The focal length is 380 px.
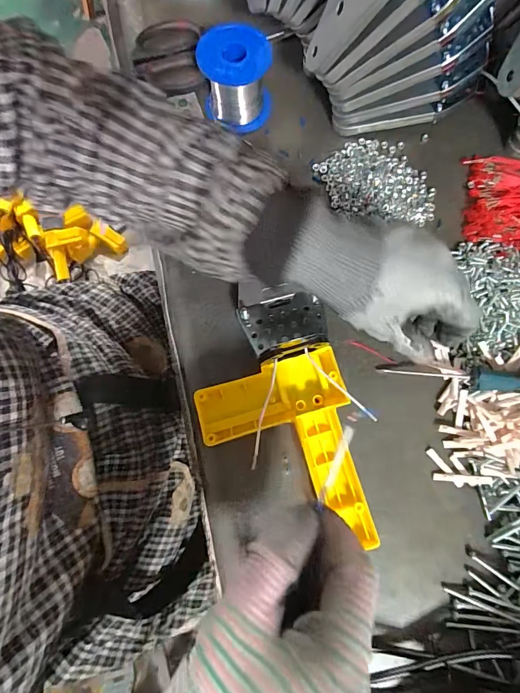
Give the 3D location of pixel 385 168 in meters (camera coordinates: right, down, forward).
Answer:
(0.123, -0.175, 0.345)

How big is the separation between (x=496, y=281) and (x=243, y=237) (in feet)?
0.79

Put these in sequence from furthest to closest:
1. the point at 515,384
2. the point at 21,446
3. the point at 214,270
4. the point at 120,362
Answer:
the point at 120,362, the point at 515,384, the point at 214,270, the point at 21,446

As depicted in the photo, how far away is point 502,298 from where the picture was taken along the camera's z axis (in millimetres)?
314

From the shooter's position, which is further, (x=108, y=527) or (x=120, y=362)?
(x=120, y=362)

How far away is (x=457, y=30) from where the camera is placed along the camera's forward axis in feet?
0.85

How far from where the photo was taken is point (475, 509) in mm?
312

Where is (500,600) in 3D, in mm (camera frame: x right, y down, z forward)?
(181, 187, 295)

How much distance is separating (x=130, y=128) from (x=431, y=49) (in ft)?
0.81

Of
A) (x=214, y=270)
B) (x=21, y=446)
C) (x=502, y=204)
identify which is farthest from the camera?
(x=502, y=204)

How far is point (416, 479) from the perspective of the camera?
31.7 cm

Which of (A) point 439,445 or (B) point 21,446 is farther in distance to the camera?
(A) point 439,445

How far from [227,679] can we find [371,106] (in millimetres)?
409

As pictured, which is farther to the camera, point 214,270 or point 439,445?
point 439,445

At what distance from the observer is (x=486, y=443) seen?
30.5 centimetres

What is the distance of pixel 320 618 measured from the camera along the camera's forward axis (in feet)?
0.57

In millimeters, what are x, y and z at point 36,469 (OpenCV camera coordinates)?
(-131, 70, 240)

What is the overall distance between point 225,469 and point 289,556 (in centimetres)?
14.0

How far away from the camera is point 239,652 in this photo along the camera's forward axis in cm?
17.0

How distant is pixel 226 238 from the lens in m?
0.22

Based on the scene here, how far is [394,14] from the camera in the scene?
0.782 ft

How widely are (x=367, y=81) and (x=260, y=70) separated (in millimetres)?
94

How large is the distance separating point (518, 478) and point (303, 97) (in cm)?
40.3
